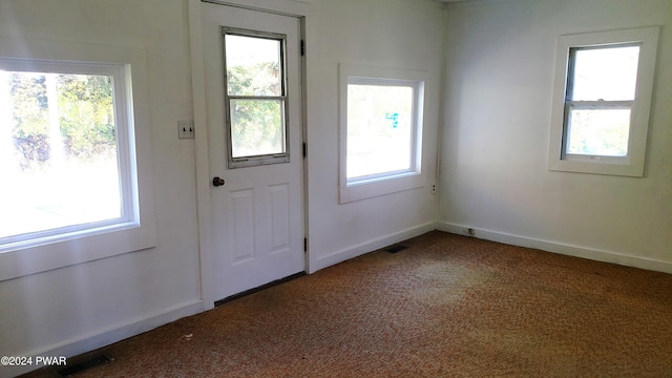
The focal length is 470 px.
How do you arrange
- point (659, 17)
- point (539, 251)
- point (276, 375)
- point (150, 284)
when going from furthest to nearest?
point (539, 251), point (659, 17), point (150, 284), point (276, 375)

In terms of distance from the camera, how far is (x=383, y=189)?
466cm

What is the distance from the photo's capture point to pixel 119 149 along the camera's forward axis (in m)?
2.83

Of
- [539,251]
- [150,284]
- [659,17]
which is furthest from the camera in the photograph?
[539,251]

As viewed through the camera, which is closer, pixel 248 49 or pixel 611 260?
pixel 248 49

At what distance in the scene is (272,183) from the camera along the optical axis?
3.68 meters

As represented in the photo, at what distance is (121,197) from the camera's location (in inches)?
113

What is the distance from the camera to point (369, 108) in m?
4.50

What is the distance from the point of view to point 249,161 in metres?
3.49

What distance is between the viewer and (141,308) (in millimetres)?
2963

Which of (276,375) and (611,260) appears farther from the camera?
(611,260)

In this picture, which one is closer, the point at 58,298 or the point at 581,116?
the point at 58,298

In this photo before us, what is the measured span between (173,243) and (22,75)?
128cm

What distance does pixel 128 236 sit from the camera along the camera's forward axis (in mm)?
2844

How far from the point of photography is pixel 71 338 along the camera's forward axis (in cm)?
269

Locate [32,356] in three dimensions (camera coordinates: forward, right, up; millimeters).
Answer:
(2543, -1645, -906)

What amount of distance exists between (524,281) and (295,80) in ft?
8.09

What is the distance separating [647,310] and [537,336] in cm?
100

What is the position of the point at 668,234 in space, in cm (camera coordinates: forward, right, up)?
(398, 281, -39)

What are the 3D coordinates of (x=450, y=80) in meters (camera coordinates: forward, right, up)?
(5.13, 1.25, 1.19)

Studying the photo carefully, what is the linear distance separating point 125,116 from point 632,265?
4.27m

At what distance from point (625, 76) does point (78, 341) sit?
460cm

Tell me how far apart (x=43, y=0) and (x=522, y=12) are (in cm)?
400
